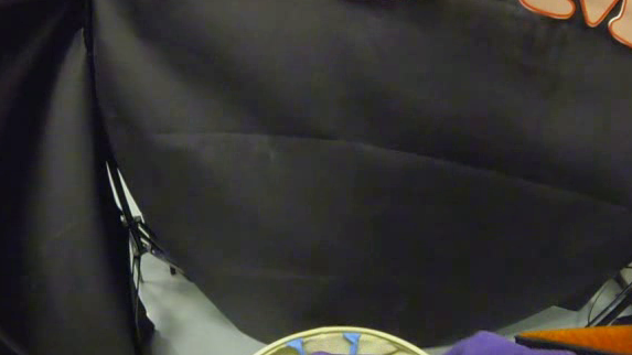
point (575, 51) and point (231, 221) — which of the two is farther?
point (231, 221)

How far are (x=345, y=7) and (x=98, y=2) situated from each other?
429 mm

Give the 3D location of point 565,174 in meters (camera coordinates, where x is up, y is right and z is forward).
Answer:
(0.021, 0.435, 0.509)

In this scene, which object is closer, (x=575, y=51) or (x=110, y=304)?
(x=575, y=51)

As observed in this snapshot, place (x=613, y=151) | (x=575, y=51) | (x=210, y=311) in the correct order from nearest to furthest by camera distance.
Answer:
(x=575, y=51)
(x=613, y=151)
(x=210, y=311)

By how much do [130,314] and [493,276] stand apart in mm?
763

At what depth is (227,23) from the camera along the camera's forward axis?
473mm

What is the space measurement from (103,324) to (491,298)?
0.811 metres

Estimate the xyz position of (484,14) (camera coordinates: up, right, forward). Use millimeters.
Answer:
(274, 234, 415)

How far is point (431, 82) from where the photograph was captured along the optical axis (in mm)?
475

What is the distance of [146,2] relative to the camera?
18.40 inches

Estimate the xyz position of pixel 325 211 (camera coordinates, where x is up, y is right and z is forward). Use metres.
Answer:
(-0.063, 0.016, 0.582)

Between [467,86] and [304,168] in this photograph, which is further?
[304,168]

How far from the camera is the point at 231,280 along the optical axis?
69.1cm

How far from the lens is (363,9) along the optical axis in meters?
0.446

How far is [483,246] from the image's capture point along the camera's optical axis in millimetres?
598

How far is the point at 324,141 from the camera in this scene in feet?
1.723

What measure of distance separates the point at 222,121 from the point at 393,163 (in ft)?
0.893

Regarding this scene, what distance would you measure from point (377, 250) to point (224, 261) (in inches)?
11.85

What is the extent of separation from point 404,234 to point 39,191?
2.012 ft

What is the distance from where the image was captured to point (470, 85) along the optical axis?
1.534 ft

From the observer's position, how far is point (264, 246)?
63.1 centimetres

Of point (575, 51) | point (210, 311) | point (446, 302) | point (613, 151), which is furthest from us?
point (210, 311)
